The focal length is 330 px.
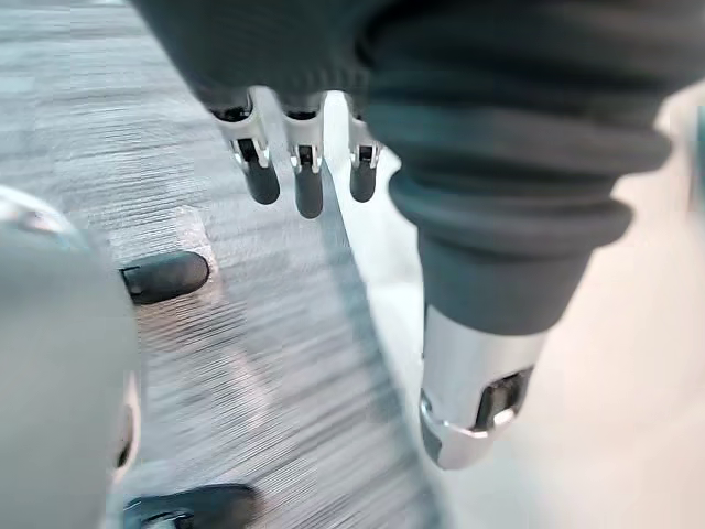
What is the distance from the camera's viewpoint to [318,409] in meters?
0.591

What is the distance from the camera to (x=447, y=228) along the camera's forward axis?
2.21 inches

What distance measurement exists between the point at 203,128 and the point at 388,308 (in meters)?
0.442

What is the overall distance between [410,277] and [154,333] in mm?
405

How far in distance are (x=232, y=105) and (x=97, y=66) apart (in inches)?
24.79

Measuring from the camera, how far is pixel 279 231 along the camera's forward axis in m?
0.601

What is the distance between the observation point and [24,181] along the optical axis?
487 millimetres

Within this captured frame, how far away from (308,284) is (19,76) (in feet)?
1.771

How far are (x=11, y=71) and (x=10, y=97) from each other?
4.3 cm

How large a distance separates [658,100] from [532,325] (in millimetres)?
39

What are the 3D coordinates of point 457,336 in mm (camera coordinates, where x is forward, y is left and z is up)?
(67, -19, -13)

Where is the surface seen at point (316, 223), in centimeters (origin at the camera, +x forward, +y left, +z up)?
(62.6, 8.4, 9.3)

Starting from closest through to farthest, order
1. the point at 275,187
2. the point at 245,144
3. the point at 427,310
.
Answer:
the point at 427,310
the point at 245,144
the point at 275,187

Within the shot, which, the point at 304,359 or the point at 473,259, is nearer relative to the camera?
the point at 473,259

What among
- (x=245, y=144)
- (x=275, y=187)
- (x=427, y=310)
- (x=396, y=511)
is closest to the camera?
(x=427, y=310)

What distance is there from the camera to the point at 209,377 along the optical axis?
1.761ft

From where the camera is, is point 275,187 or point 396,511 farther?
point 396,511

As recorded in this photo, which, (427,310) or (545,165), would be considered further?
(427,310)

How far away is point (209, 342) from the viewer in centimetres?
54.3

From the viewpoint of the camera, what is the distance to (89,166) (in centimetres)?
51.7

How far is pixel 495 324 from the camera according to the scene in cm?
6.1

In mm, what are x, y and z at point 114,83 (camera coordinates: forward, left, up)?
(538, 399, 304)

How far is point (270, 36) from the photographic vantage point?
0.197 ft
